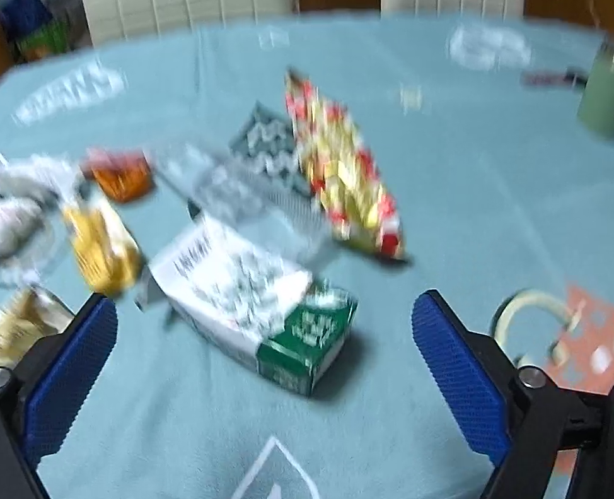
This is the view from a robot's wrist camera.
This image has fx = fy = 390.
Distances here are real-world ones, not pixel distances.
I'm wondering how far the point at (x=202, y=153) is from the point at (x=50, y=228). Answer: Approximately 147mm.
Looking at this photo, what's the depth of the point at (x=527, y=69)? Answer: Approximately 452mm.
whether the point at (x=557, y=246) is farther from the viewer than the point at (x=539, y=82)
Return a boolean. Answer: False
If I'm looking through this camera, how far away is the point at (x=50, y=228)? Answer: Approximately 266mm.
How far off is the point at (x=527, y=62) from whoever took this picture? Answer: Approximately 468mm.
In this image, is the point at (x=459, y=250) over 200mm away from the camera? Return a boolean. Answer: True
